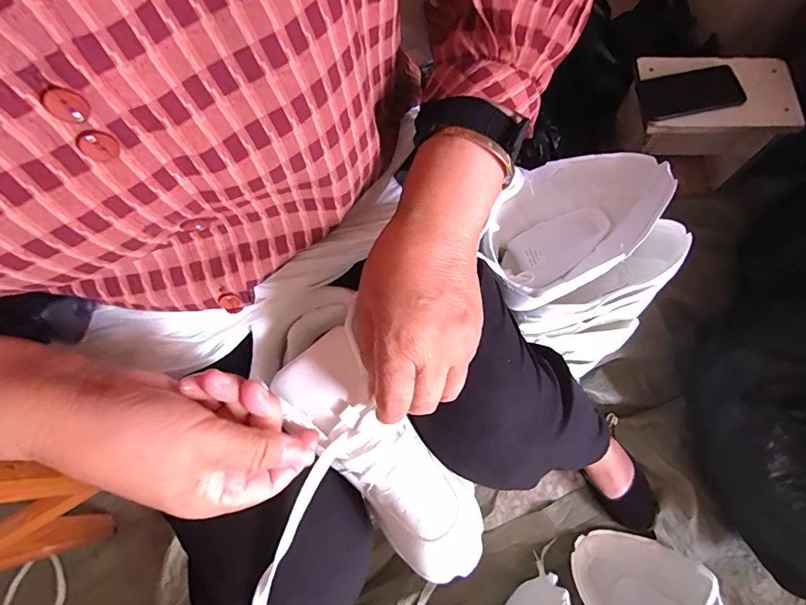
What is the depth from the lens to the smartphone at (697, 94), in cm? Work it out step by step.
Edges: (638, 102), (741, 85)
Real span parallel to the image plane: about 17.1 cm
Apparent span = sqrt((741 - 638)^2 + (102 - 85)^2) = 104 px
Focal length: about 430 px
Depth = focal length * real span / apparent span = 430 * 17.1 / 104 = 70.7 cm
